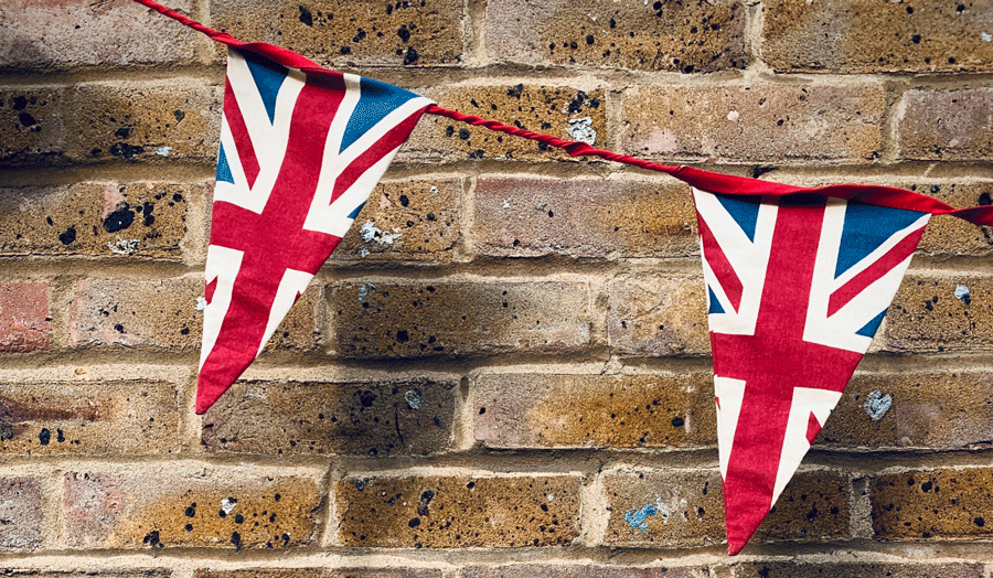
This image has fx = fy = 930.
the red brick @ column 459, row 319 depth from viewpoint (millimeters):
779
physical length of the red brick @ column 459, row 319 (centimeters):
21
